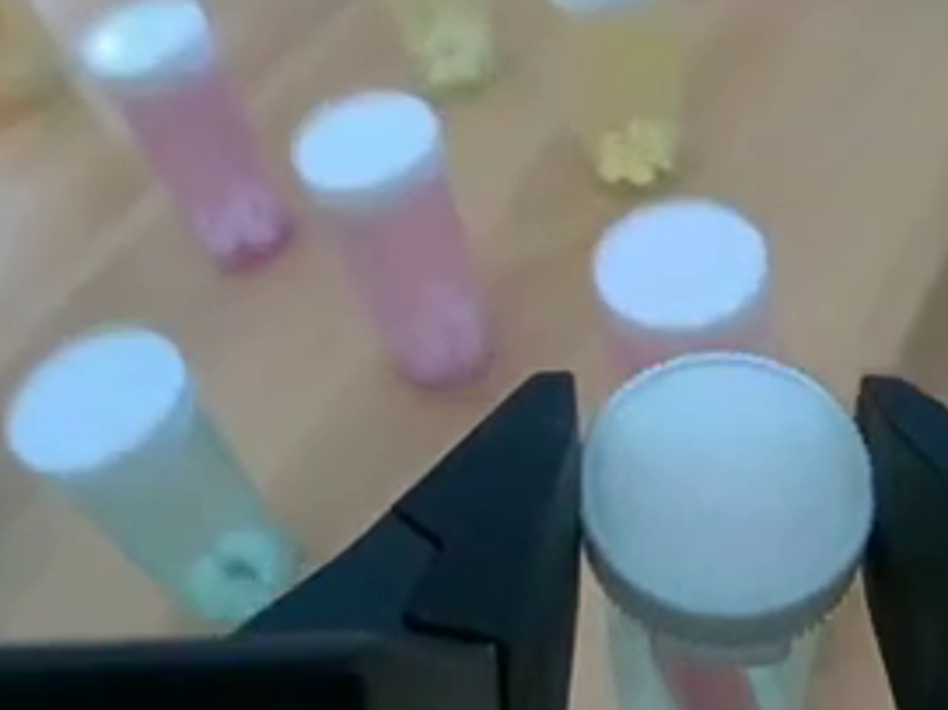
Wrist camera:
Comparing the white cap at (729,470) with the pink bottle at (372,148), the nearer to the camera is the white cap.
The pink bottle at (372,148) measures 2.2 cm across.
